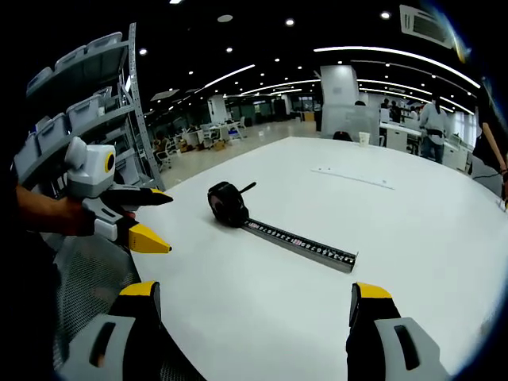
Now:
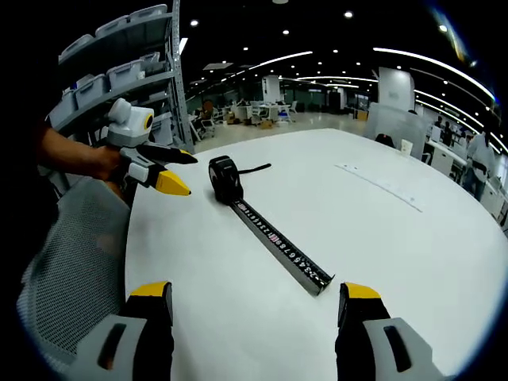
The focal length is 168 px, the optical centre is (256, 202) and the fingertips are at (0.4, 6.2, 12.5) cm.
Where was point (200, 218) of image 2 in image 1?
[216, 248]
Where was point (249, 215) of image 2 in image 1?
[265, 230]
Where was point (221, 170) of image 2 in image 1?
[225, 195]
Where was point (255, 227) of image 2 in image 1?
[277, 239]
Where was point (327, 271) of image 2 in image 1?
[350, 251]
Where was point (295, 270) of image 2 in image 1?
[326, 260]
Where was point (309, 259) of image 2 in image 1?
[333, 248]
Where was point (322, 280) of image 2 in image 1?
[350, 259]
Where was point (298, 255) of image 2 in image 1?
[323, 248]
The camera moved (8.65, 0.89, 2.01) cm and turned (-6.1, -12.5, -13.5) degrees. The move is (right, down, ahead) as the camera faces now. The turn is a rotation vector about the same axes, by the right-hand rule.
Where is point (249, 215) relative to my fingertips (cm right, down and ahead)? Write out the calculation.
Match in image 1: (265, 230)
Lens distortion: small
With the camera's turn undone = (265, 230) rotated by (6.1, 12.5, 13.5) degrees = (297, 218)
Parallax in x = 297 - 249 = 48 px
Pixels from centre = 297 - 256 = 41 px
Depth = (focal length · move right - pixels from centre · move ahead) / parallax = (168 · 8.65 - 41 · 2.01) / 48 = (1453.2 - 82.41) / 48 = 1370.79 / 48 = 28.6 cm
Right of the camera = (x - centre x) · depth / focal length = (249 - 256) · 28.6 / 168 = -1.2 cm
Down from the camera = (y - centre y) · depth / focal length = (215 - 202) · 28.6 / 168 = 2.2 cm
From the fingertips = (right, down, depth) - fingertips = (-1.2, 2.2, 28.6) - (0.4, 6.2, 12.5) = (-1.6, -4.0, 16.1) cm
Between the fingers? no
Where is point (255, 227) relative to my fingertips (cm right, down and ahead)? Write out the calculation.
Match in image 1: (277, 239)
Lens distortion: small
With the camera's turn undone = (277, 239) rotated by (6.1, 12.5, 13.5) degrees = (307, 230)
Parallax in x = 307 - 255 = 52 px
Pixels from centre = 307 - 256 = 51 px
Depth = (focal length · move right - pixels from centre · move ahead) / parallax = (168 · 8.65 - 51 · 2.01) / 52 = (1453.2 - 102.51) / 52 = 1350.69 / 52 = 26.0 cm
Right of the camera = (x - centre x) · depth / focal length = (255 - 256) · 26.0 / 168 = -0.2 cm
Down from the camera = (y - centre y) · depth / focal length = (227 - 202) · 26.0 / 168 = 3.9 cm
From the fingertips = (right, down, depth) - fingertips = (-0.2, 3.9, 26.0) - (0.4, 6.2, 12.5) = (-0.6, -2.3, 13.5) cm
Between the fingers? no
